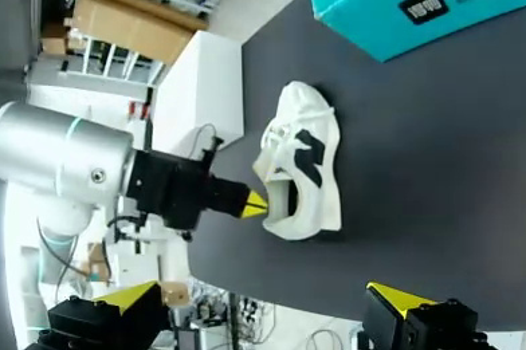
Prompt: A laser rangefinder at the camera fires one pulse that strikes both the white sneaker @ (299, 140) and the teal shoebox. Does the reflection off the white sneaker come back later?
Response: Yes.

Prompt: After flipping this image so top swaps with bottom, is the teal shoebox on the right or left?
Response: Right.

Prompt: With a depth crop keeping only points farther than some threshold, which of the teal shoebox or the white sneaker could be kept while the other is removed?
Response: The white sneaker.

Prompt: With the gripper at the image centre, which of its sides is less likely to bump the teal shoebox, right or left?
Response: Left.

